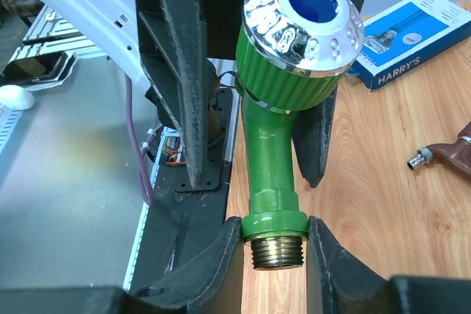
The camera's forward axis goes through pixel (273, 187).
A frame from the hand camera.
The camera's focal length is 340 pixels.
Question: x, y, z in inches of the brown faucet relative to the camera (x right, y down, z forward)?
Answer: [9.0, -1.6, 16.3]

